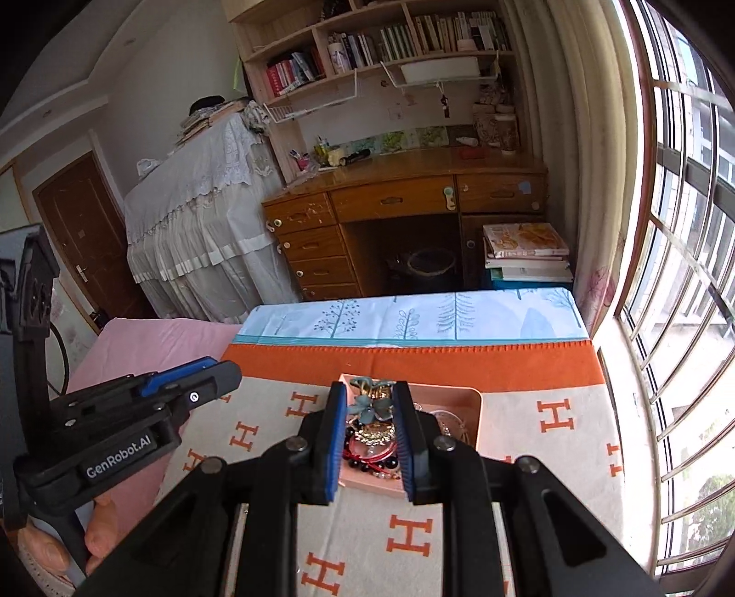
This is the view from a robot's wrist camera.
Prompt: Using depth, how far is the spot at pixel (x=381, y=168) from the spot at pixel (x=287, y=423)? A rough figure will do.
Response: 103 cm.

Prompt: How much distance separates the camera from the spot at pixel (x=466, y=419)? A rough figure will do.
Response: 30 cm.

Prompt: What distance is the spot at pixel (x=253, y=453) from the camera at? A rough figure will do.
Response: 34 cm.

Prompt: I want to know how far the spot at pixel (x=381, y=168) is from the camera. A rough figure will do.
Response: 104 cm.

Prompt: I need to know: is the spot at pixel (x=199, y=325) nearer the camera than the spot at pixel (x=228, y=442) is?
Response: No.

Prompt: What's the camera depth reading for the spot at pixel (x=488, y=104)? A rough figure will do.
Response: 92 cm.

